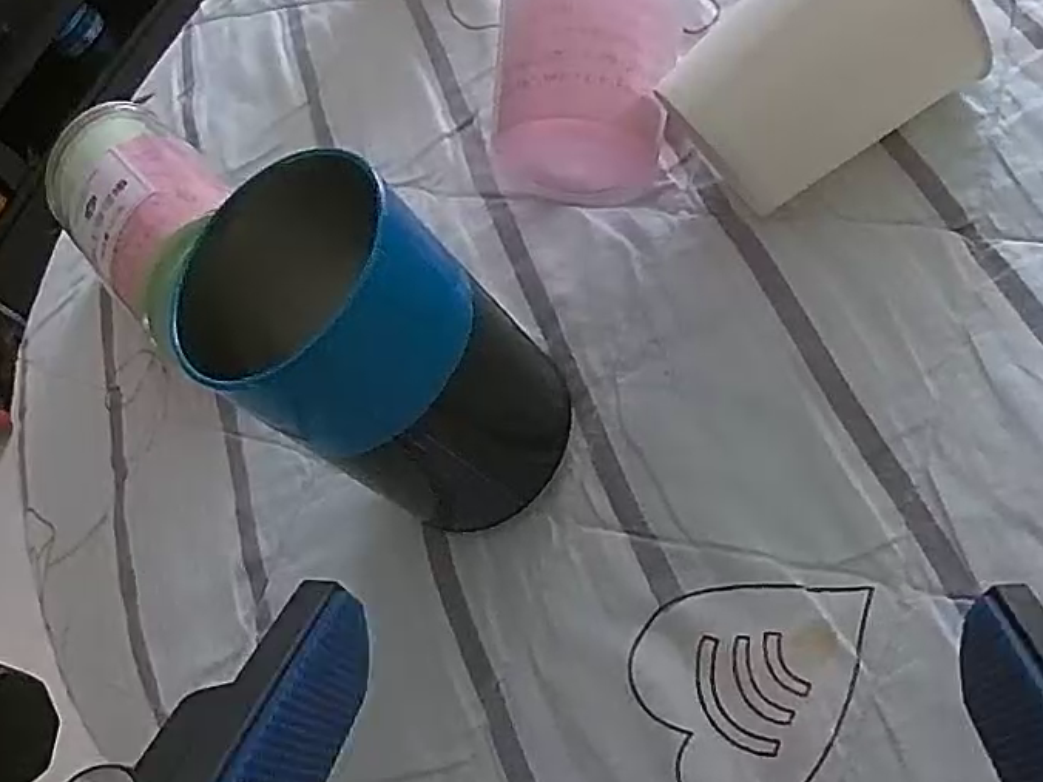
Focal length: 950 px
Q1. How wide do my fingers need to spread to hold the blue-and-black cup @ 414,372? Spell it out.
A1. Six centimetres.

Q2. Length of the straight line joining the blue-and-black cup @ 414,372 and the striped grey quilted cloth @ 662,762? Spell it out.
A2. Twelve centimetres.

Q3. For the white paper cup @ 860,31 and the blue-and-black cup @ 414,372, which is farther from the camera?
A3. The white paper cup.

